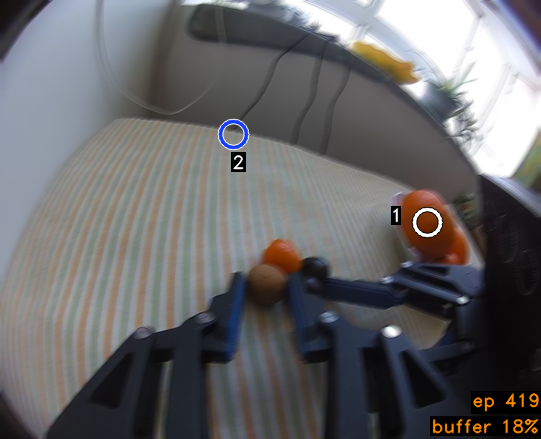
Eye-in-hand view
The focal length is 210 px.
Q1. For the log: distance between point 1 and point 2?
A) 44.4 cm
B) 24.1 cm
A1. B)

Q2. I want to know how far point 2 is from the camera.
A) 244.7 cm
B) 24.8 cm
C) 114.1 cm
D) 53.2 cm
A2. B)

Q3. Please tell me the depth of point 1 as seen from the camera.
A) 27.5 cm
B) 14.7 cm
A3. B)

